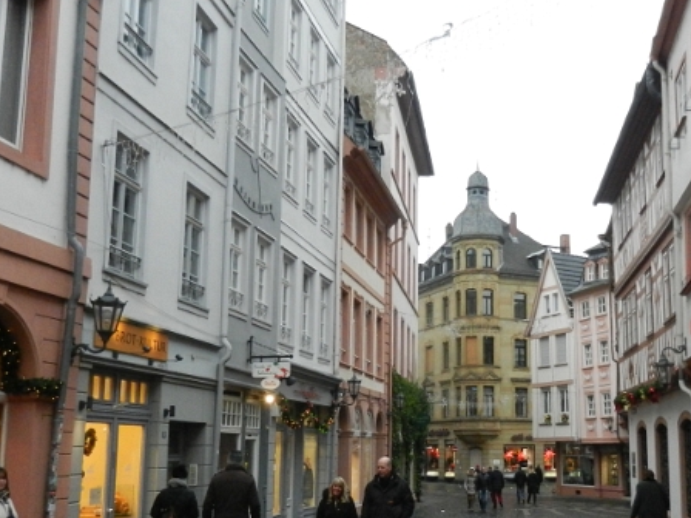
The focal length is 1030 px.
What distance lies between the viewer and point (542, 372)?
5718 cm

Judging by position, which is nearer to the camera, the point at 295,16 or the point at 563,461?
the point at 295,16

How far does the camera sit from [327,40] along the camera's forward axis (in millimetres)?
26601

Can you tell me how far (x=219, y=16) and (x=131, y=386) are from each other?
22.4 ft

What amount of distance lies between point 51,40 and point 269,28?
9.40m

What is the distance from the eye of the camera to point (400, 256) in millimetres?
40035

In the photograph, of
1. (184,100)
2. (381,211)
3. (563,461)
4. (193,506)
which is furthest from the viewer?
(563,461)

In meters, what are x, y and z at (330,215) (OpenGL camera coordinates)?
(-0.35, 1.10, -26.13)

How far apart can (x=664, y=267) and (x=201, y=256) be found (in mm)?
10929

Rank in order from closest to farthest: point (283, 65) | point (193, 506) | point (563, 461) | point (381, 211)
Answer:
point (193, 506) → point (283, 65) → point (381, 211) → point (563, 461)

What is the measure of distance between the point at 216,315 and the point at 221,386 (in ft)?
3.89

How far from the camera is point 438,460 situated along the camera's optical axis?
73054mm

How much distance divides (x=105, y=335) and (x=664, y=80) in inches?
557

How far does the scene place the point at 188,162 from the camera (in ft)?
53.5

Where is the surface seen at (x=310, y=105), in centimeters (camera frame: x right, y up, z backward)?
(-78, 355, -2421)

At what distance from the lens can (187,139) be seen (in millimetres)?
16233

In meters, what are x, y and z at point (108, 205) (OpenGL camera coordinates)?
(-2.96, 0.66, -13.35)

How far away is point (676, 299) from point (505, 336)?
51034mm

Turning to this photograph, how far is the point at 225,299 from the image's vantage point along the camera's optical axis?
1772cm

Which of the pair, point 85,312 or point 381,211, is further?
point 381,211

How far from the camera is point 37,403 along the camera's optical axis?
1151cm

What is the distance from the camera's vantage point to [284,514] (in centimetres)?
2226

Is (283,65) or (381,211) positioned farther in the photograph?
(381,211)
